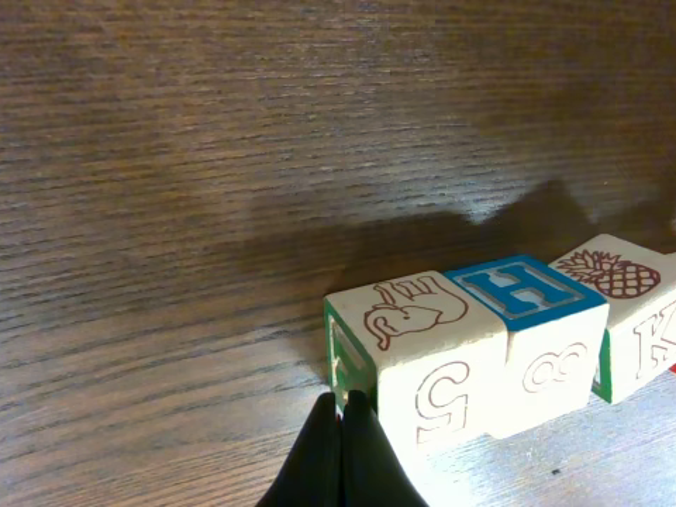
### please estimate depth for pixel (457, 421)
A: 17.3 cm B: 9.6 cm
B: 9.6 cm

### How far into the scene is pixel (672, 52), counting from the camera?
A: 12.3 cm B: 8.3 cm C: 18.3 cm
A: 12.3 cm

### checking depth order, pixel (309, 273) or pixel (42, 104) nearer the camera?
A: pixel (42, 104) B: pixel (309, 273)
A: pixel (42, 104)

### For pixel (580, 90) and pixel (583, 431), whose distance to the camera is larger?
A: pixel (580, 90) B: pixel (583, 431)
B: pixel (583, 431)

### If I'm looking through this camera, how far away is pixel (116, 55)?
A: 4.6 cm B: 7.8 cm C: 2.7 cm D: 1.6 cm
B: 7.8 cm

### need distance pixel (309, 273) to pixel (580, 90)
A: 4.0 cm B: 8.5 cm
B: 8.5 cm

